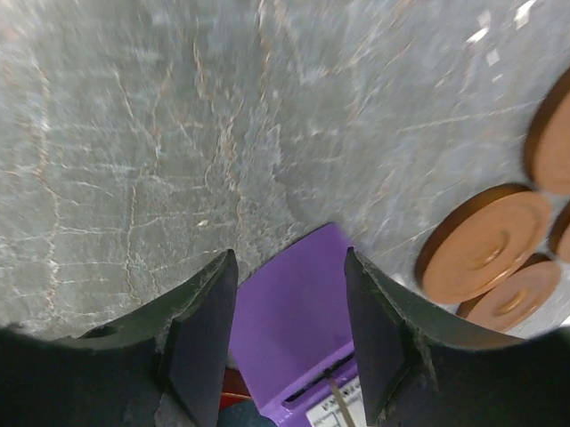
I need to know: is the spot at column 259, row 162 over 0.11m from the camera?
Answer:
yes
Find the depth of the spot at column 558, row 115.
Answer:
The depth is 21.6cm.
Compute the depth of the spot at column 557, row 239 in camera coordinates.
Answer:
Close to 31.1cm.
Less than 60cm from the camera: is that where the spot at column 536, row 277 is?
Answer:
yes
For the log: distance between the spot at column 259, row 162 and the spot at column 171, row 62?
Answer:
It comes to 5.8cm.
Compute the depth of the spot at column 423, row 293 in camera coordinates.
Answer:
The depth is 29.6cm.
